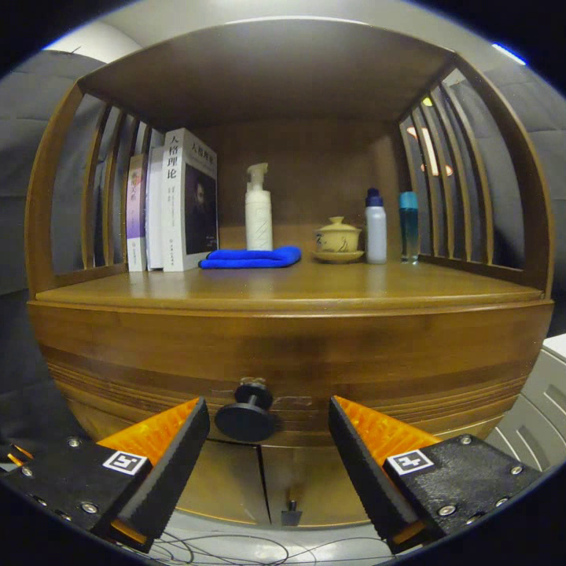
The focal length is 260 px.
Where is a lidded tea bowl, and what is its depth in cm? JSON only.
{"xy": [338, 240], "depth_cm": 38.5}
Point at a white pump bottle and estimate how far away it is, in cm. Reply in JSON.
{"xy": [257, 208], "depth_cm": 40.6}
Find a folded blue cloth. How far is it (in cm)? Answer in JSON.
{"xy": [251, 257], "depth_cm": 37.3}
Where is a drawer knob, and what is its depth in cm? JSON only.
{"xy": [247, 417], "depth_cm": 14.2}
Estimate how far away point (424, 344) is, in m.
0.160
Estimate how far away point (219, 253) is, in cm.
38.5
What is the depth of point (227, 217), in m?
0.517
